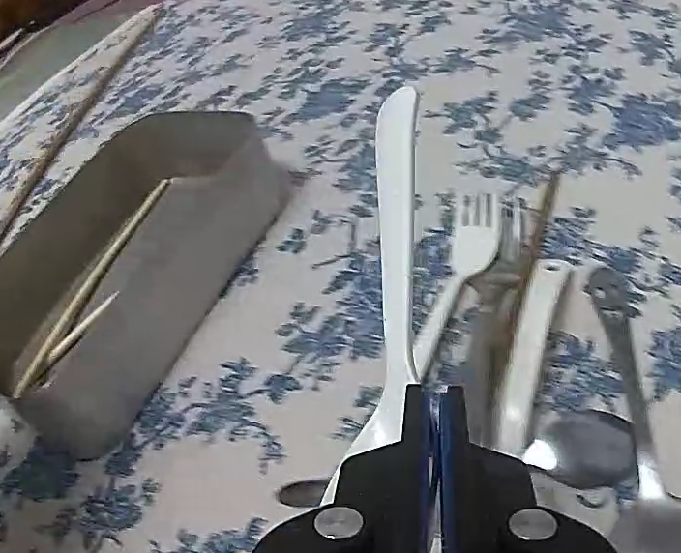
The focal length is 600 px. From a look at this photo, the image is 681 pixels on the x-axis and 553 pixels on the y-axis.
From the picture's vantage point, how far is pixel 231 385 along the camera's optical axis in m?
0.27

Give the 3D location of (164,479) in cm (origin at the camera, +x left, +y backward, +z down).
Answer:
(8.0, -24.7, 8.9)

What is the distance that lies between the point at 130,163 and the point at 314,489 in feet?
0.87

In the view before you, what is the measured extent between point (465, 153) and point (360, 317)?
0.434 feet

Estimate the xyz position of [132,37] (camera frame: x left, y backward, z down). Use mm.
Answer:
(288, -719, -312)

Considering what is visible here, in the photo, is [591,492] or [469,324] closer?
[591,492]

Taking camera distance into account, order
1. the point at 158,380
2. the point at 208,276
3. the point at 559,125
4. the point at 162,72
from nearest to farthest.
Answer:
the point at 158,380, the point at 208,276, the point at 559,125, the point at 162,72

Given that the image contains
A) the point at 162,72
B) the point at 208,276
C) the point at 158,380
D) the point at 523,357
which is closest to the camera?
the point at 523,357

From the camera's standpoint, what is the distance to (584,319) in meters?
0.24

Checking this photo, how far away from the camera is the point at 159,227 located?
37.7cm

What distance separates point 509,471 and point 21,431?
29.0cm

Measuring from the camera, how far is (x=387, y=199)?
0.522 feet

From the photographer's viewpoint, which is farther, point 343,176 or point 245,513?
point 343,176

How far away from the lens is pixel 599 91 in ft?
1.18

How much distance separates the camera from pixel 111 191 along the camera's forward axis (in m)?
0.38

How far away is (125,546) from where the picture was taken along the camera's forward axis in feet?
0.75

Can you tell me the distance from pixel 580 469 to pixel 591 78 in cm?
28.7

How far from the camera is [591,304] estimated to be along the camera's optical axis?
0.25m

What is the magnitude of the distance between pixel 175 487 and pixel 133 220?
0.662 feet

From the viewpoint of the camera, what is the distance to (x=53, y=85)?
2.252 ft

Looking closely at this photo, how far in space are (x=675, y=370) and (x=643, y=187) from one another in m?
0.12

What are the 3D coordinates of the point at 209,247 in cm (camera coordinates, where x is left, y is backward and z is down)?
(6.8, -30.5, -1.5)

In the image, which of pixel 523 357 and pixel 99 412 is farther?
pixel 99 412
